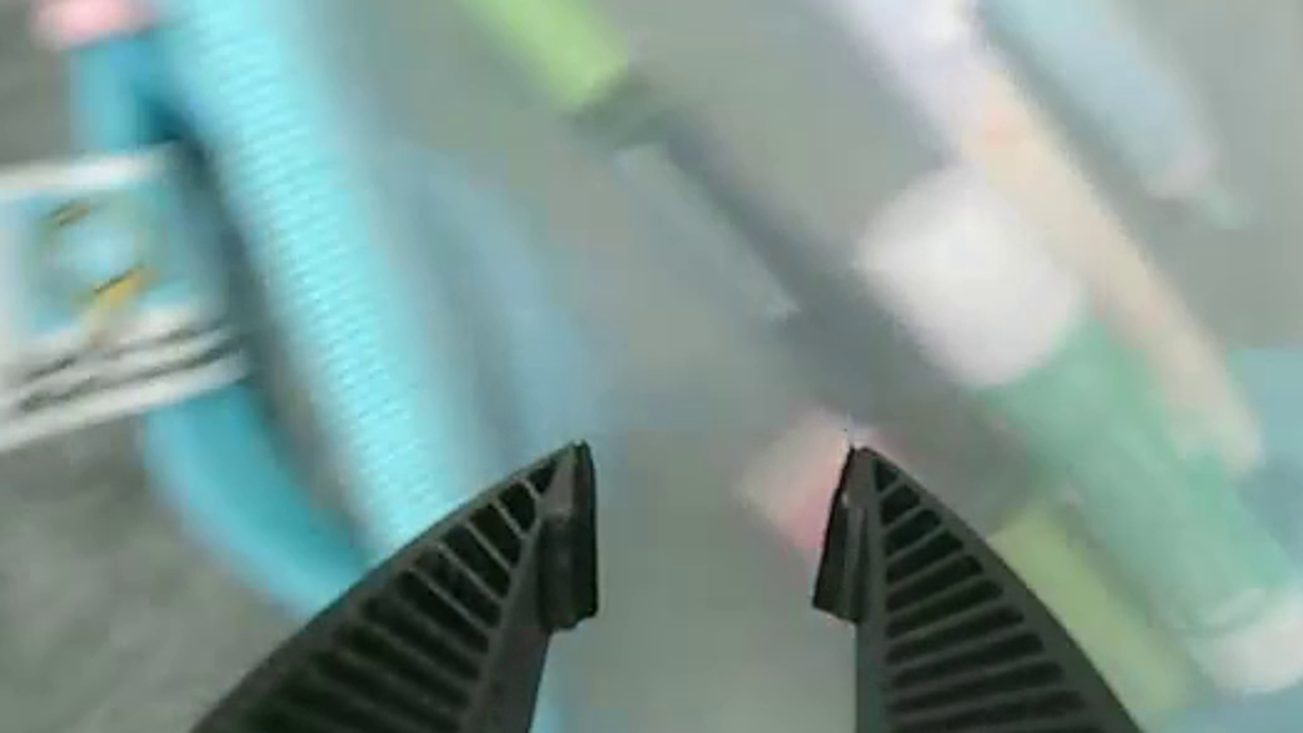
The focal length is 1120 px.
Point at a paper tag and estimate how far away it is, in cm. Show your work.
Pixel: (73, 285)
Endpoints: (39, 166), (106, 419)
Size in pixels = √((106 - 39)² + (419 - 166)²) = 262 px
Real size ≈ 3.2 cm
Distance = focal length × real size / size in pixels = 1120 × 3.2 / 262 = 13.7 cm
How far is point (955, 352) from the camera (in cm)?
15.8
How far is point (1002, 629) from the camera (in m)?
0.100
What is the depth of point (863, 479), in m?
0.123
